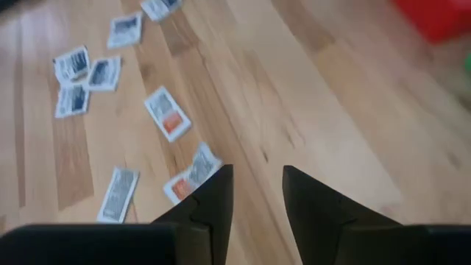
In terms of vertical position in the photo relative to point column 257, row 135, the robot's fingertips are further down.
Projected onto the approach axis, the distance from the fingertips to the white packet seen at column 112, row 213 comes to 9.8 centimetres.
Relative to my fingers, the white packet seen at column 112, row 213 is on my left.
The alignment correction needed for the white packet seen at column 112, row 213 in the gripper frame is 13.5 centimetres to the left and 10.4 centimetres down.
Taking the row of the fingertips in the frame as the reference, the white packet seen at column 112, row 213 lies below it.
